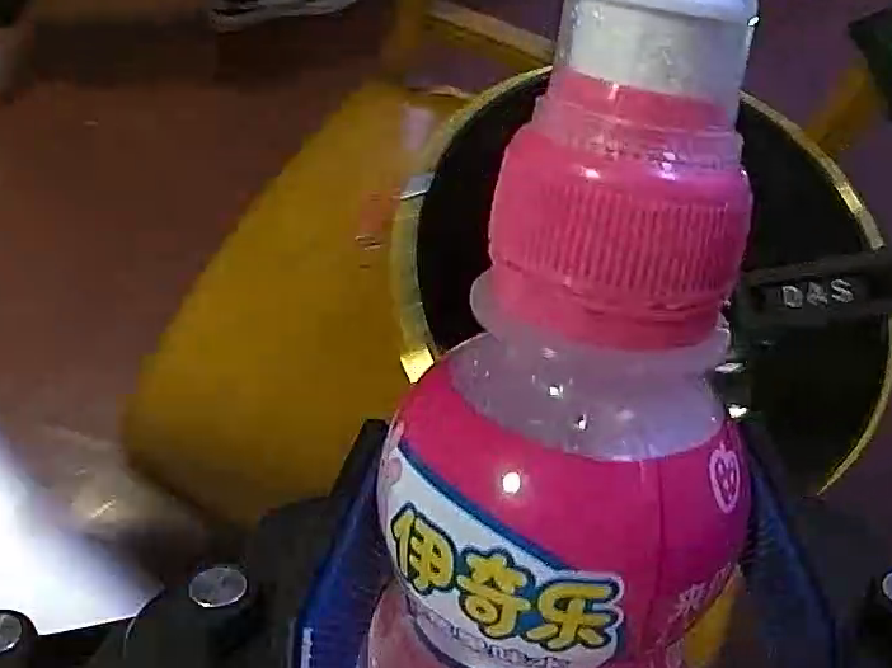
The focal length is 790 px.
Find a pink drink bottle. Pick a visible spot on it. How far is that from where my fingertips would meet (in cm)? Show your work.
Where the fingertips would meet: at (558, 440), depth ~ 13.1 cm
Pink drink bottle: at (566, 469), depth ~ 8.9 cm
Forward = object depth - fingertip depth = 8.9 - 13.1 = -4.2 cm
Right of the fingertips ~ 0.1 cm
Down from the fingertips ~ -0.8 cm
Distance = sqrt(forward**2 + right**2 + down**2) = sqrt((-4.2)**2 + 0.1**2 + (-0.8)**2) = 4.3 cm
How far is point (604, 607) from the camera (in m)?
0.089
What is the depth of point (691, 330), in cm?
9.5
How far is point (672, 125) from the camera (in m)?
0.091
